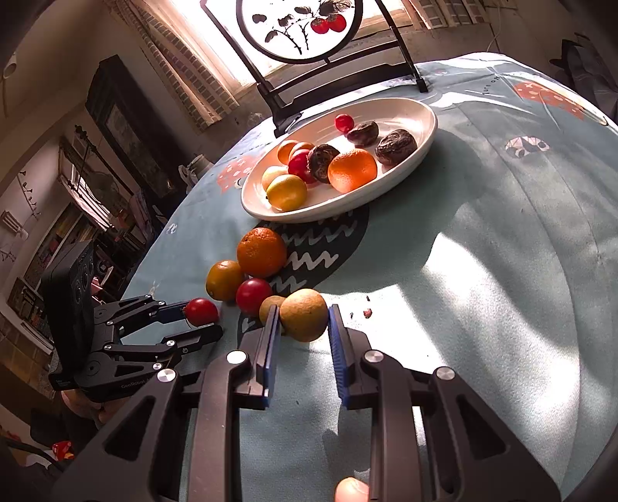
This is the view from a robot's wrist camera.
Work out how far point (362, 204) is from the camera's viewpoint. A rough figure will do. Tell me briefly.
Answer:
The camera is separated from point (362, 204) by 19 cm.
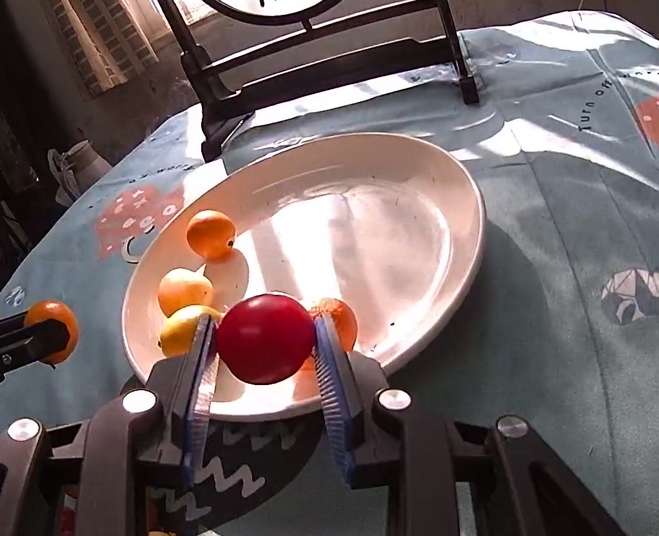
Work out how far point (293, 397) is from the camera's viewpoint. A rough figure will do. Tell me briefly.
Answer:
The camera is separated from point (293, 397) by 20 cm.
